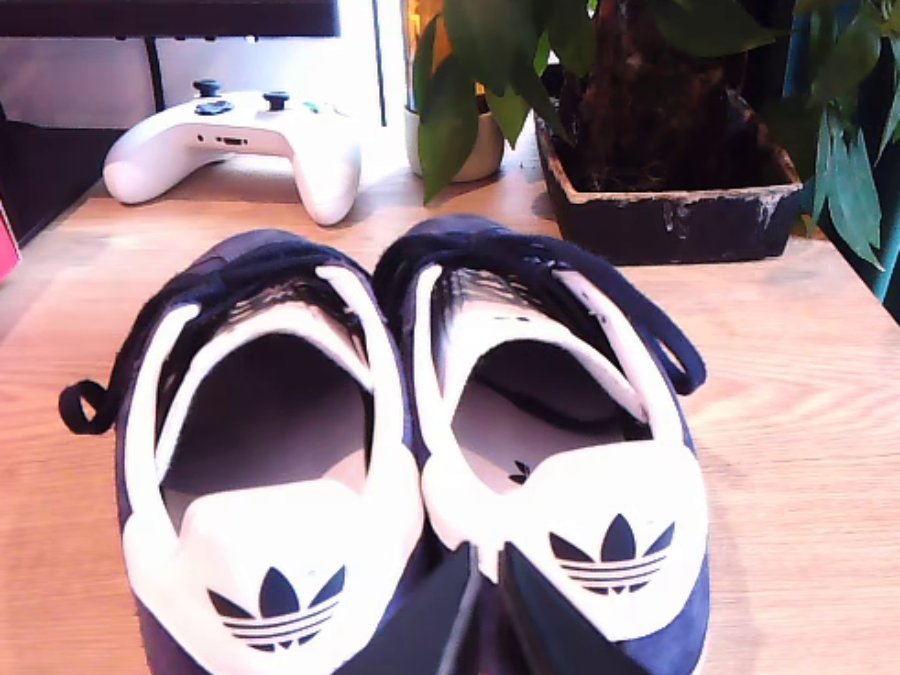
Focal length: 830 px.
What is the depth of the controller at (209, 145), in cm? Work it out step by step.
Real size ~ 14.9 cm
Opposite edges: (121, 136), (361, 163)
Apparent size = sqrt((361 - 121)**2 + (163 - 136)**2) = 242 px
Distance from the camera = focal length * real size / apparent size = 830 * 14.9 / 242 = 51.1 cm
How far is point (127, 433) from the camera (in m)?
0.23
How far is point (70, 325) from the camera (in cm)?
40.9
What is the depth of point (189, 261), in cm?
46.1
